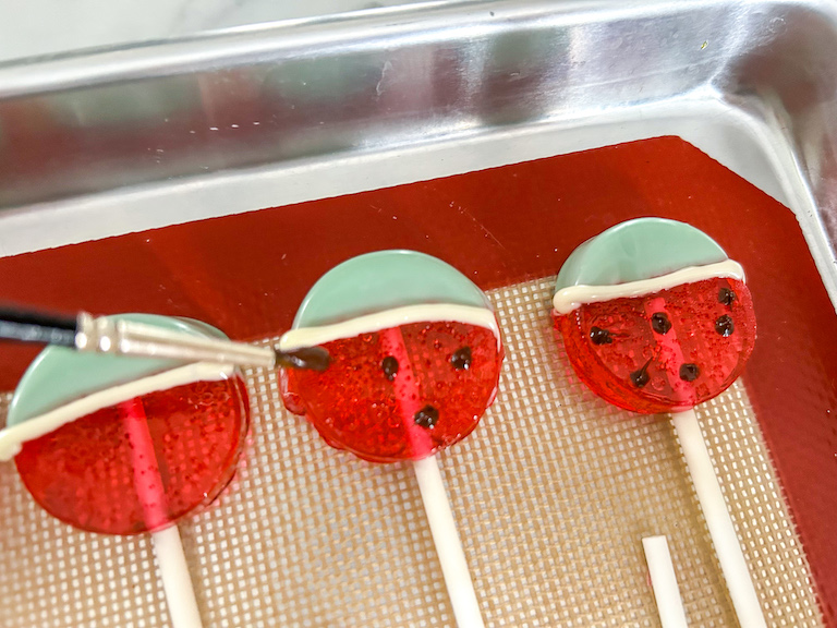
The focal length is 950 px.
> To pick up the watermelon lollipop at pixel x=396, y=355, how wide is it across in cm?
The width across the watermelon lollipop at pixel x=396, y=355 works out to 4.6 cm.
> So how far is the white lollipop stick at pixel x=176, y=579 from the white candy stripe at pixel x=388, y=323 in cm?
A straight line from the white lollipop stick at pixel x=176, y=579 to the white candy stripe at pixel x=388, y=323 would be 6.9 cm long.
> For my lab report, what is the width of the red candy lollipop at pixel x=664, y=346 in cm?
A grasp on the red candy lollipop at pixel x=664, y=346 requires a jaw opening of about 4.1 cm.
